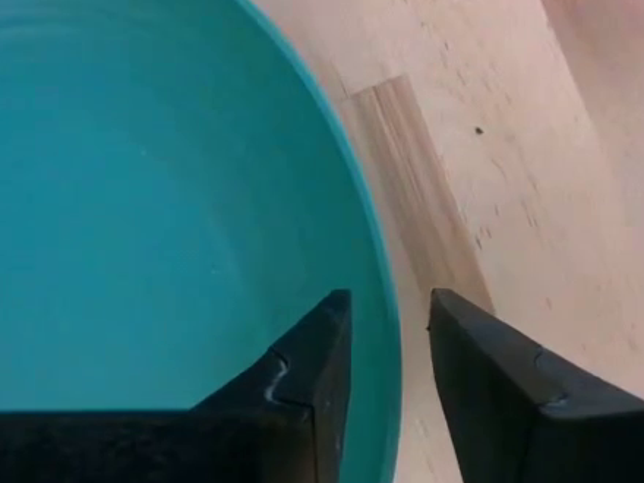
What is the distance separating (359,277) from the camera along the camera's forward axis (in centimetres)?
13.4

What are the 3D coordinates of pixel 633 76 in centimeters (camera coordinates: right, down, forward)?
(8.8, -4.6, 12.5)

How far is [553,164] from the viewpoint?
131 mm

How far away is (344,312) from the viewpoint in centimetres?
9.2

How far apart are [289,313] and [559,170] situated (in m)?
0.089

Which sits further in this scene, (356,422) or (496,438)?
(356,422)

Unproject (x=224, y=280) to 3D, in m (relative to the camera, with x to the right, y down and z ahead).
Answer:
(-0.030, 0.012, 0.151)

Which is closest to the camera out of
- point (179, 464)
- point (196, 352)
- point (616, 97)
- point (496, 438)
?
point (179, 464)

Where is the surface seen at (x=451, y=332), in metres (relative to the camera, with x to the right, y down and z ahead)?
(0.024, 0.017, 0.087)

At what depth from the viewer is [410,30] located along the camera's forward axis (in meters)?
0.141

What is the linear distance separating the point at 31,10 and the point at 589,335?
0.653 feet

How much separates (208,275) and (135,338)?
0.105 feet

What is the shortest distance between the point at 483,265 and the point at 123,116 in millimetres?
122

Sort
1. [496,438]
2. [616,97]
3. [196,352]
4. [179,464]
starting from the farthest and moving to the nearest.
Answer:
[196,352], [616,97], [496,438], [179,464]

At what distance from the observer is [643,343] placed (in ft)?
0.410

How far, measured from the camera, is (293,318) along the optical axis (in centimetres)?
14.4

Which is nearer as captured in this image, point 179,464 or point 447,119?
point 179,464

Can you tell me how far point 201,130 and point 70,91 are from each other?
0.157 feet

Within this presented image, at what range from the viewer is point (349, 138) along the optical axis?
0.478 feet

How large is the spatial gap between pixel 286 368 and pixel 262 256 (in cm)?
8.0

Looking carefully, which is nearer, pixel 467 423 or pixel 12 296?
pixel 467 423

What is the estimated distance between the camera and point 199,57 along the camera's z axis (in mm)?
146

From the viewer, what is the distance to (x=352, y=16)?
146 mm
